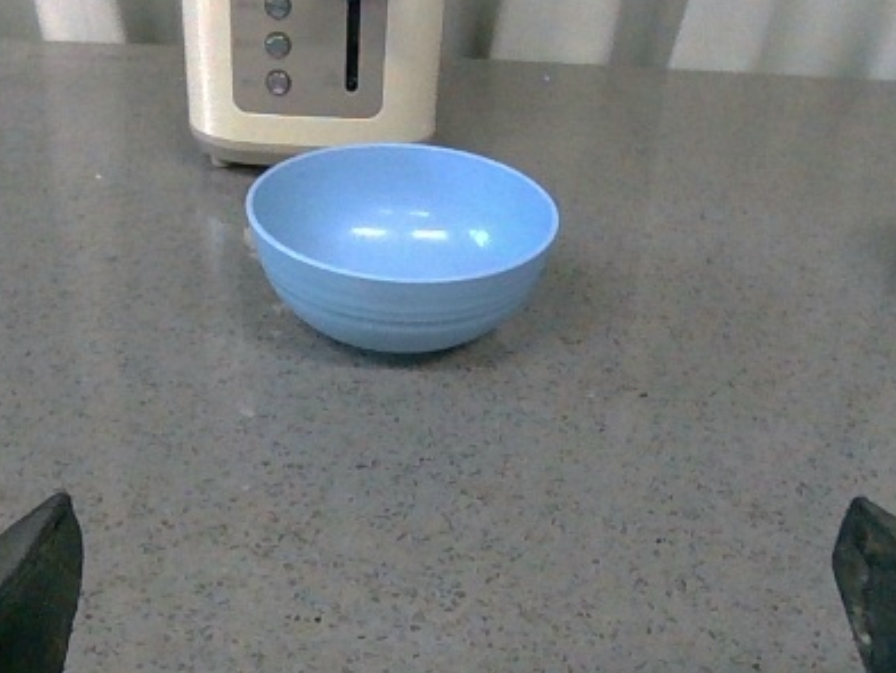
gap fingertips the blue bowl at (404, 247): 35.5 cm
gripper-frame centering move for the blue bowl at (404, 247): 1.0 cm to the right, then 11.7 cm down
